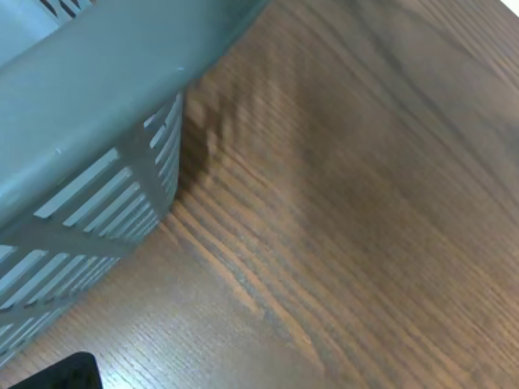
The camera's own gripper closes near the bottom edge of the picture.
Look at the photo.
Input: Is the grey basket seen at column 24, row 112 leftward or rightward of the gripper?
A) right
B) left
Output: B
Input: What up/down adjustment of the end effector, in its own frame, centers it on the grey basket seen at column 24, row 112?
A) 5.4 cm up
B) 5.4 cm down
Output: A
